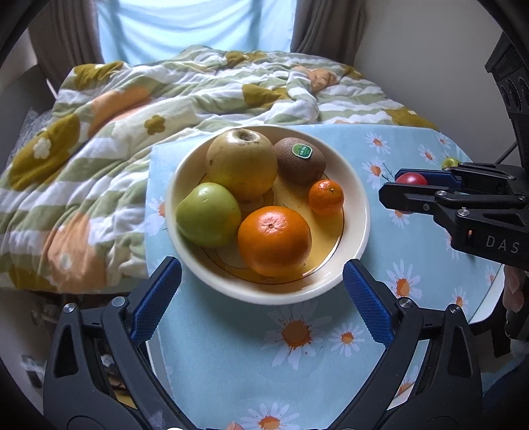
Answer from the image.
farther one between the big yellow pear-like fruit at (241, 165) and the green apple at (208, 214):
The big yellow pear-like fruit
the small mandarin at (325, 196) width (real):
3.6 centimetres
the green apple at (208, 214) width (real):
5.2 centimetres
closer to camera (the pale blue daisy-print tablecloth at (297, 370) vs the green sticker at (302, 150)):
The pale blue daisy-print tablecloth
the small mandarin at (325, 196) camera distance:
18.8 centimetres
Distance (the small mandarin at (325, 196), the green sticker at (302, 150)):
5.6 centimetres
